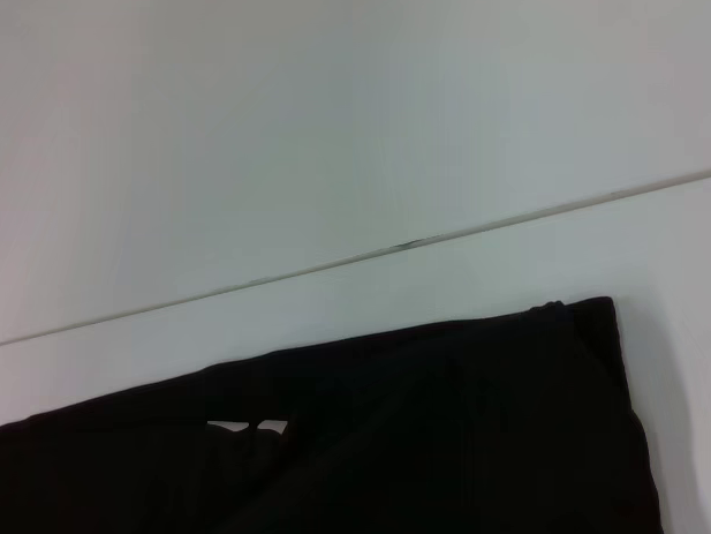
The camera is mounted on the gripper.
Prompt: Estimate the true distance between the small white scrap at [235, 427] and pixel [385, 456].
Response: 11.0 cm

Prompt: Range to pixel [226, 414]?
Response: 41.6 cm

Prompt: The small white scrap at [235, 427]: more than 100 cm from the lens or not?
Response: no

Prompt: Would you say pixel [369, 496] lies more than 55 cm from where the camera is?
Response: no

